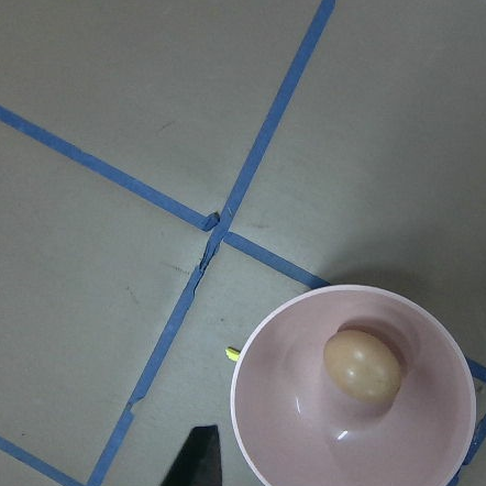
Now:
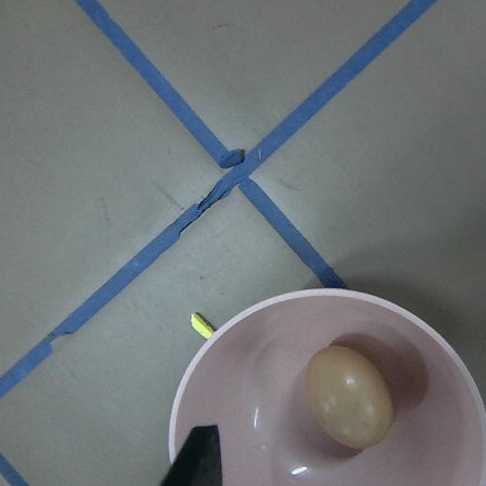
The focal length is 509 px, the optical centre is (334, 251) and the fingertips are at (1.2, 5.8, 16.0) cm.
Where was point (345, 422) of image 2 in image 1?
[366, 386]
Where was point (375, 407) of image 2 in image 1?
[382, 366]
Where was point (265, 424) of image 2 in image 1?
[310, 411]
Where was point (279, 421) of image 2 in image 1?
[320, 405]
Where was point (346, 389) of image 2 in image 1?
[357, 361]
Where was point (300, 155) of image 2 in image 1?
[260, 200]
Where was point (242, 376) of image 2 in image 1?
[277, 381]
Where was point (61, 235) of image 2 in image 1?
[108, 327]
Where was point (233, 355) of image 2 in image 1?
[263, 367]
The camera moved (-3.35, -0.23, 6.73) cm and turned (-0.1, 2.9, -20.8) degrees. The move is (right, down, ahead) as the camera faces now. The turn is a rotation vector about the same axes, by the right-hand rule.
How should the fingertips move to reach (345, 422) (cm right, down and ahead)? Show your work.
Same point in image 1: (366, 386)
Lens distortion: small
Without the rotation = (366, 386) rotated by (0.1, -2.9, 20.8) degrees = (291, 383)
Parallax in x = 291 − 345 = -54 px
Pixels from centre = 291 − 334 = -43 px
Depth = (focal length × move right − pixels from centre × move ahead) / parallax = (509 × (-3.35) − (-43) × 6.73) / (-54) = (-1705.15 − (-289.39)) / (-54) = -1415.76 / (-54) = 26.2 cm
Right of the camera = (x − centre x) × depth / focal length = (345 − 334) × 26.2 / 509 = 0.6 cm
Down from the camera = (y − centre y) × depth / focal length = (422 − 251) × 26.2 / 509 = 8.8 cm
From the fingertips = (right, down, depth) − fingertips = (0.6, 8.8, 26.2) − (1.2, 5.8, 16.0) = (-0.6, 3.0, 10.2) cm
Would closing now pinch that exact spot? no
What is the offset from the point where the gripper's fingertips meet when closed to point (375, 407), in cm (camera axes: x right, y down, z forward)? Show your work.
Same point in image 1: (382, 366)
Lens distortion: small
Without the rotation = (382, 366) rotated by (0.1, -2.9, 20.8) degrees = (313, 370)
Parallax in x = 313 − 375 = -62 px
Pixels from centre = 313 − 334 = -21 px
Depth = (focal length × move right − pixels from centre × move ahead) / parallax = (509 × (-3.35) − (-21) × 6.73) / (-62) = (-1705.15 − (-141.33)) / (-62) = -1563.82 / (-62) = 25.2 cm
Right of the camera = (x − centre x) × depth / focal length = (375 − 334) × 25.2 / 509 = 2.0 cm
Down from the camera = (y − centre y) × depth / focal length = (407 − 251) × 25.2 / 509 = 7.7 cm
From the fingertips = (right, down, depth) − fingertips = (2.0, 7.7, 25.2) − (1.2, 5.8, 16.0) = (0.8, 1.9, 9.2) cm
Would closing now pinch that exact spot? no
